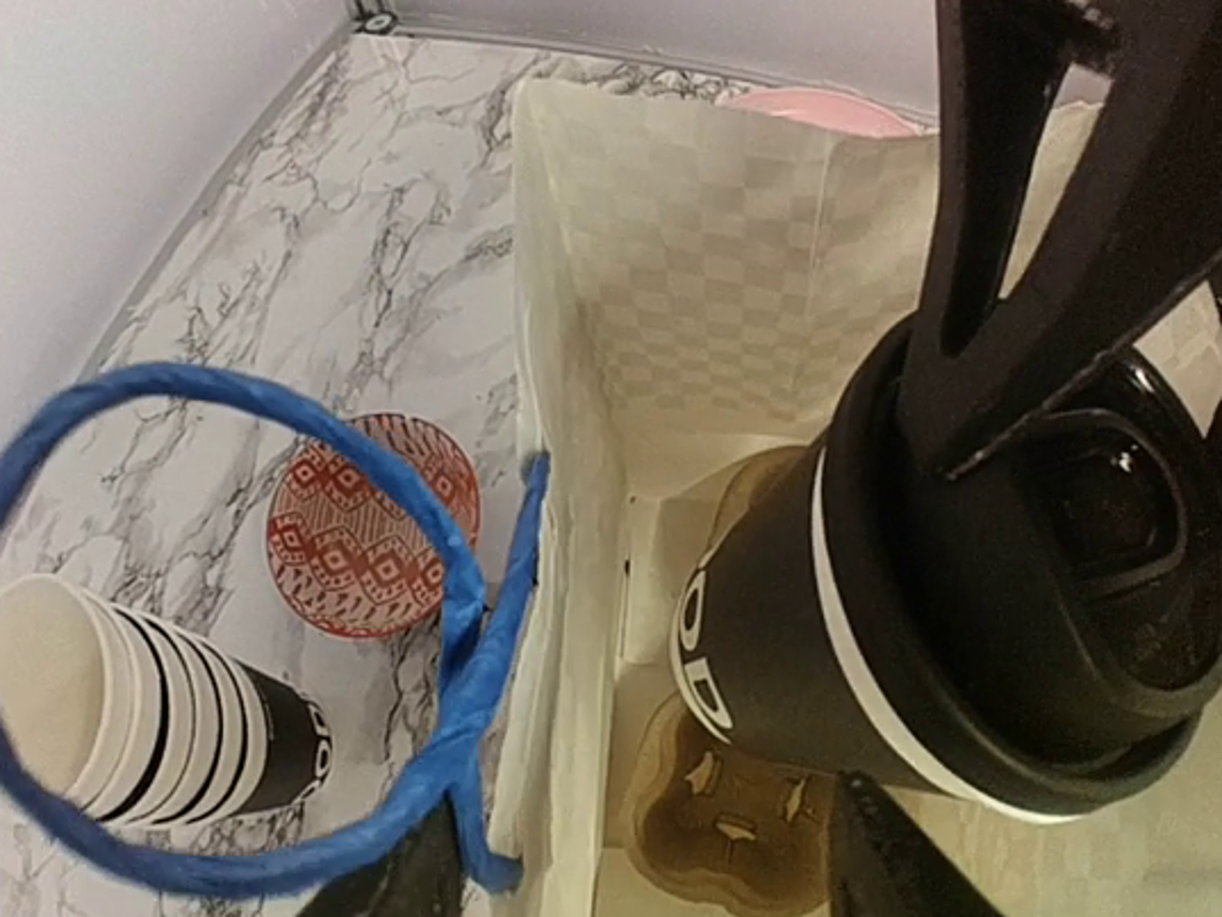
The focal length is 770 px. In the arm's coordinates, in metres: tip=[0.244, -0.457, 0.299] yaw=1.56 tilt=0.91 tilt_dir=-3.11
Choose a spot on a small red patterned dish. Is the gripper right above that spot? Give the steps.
Small red patterned dish: pixel (358, 569)
Going straight down, the gripper lands at: (682, 793)
Offset right in the image ≈ -0.173 m
Offset up in the image ≈ 0.116 m
Image right, in the arm's axes = (cos(yaw), sin(yaw)) = (cos(1.56), sin(1.56)) = (0.011, 1.000)
Image up, in the arm's axes = (-sin(yaw), cos(yaw)) = (-1.000, 0.011)
Move = offset right × image right + offset up × image up = -0.173 × (0.011, 1.000) + 0.116 × (-1.000, 0.011) = (-0.118, -0.172) m
Goal = tip + move = (0.244, -0.457) + (-0.118, -0.172) = (0.126, -0.629) m
Length of the move = √((-0.118)² + (-0.172)²) = 0.209 m
Lined up (within 0.02 m)? 0.209 ≥ 0.02, so no
